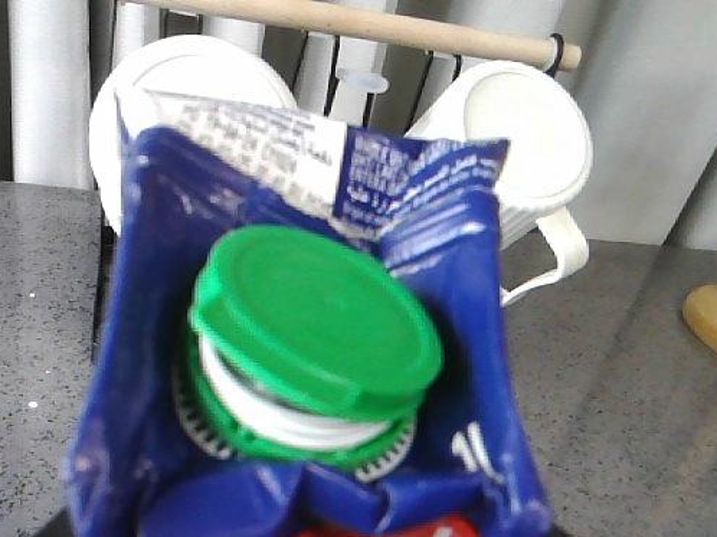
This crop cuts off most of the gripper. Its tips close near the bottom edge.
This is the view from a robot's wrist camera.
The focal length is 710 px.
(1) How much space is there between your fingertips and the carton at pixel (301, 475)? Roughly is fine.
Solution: ~5 cm
